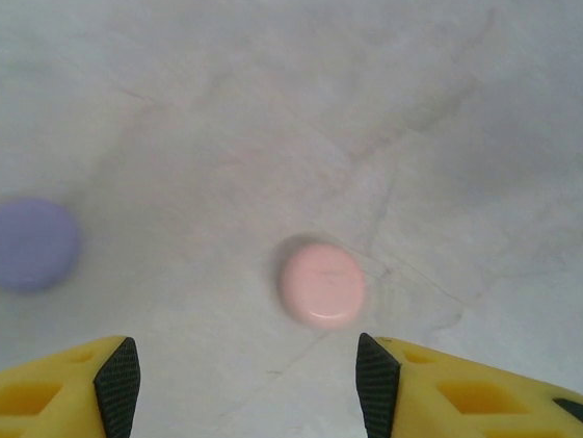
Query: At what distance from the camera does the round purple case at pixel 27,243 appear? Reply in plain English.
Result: Depth: 20 cm.
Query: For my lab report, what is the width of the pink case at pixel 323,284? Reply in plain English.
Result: Best guess: 5 cm.
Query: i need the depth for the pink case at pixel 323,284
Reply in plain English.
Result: The camera is 24 cm from the pink case at pixel 323,284.
